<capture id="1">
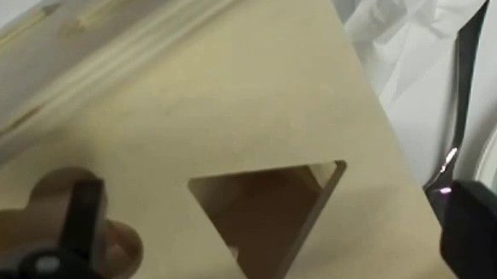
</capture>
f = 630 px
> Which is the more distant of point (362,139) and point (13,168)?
Point (362,139).
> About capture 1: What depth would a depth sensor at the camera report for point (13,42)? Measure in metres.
0.23 metres.
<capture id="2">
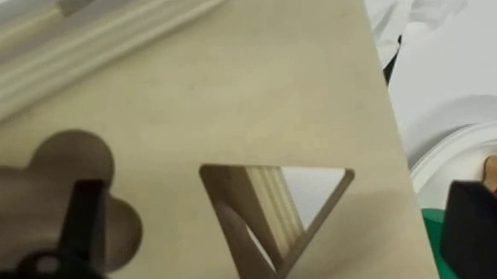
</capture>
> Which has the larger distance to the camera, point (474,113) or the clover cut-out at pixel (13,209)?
Point (474,113).
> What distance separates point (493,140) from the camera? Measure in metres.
0.39 metres.
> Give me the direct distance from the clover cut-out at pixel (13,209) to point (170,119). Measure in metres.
0.05 metres.
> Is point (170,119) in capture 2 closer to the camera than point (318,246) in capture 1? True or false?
True.
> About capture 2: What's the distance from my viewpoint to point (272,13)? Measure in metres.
0.16 metres.
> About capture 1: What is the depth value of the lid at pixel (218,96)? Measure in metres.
0.17 metres.
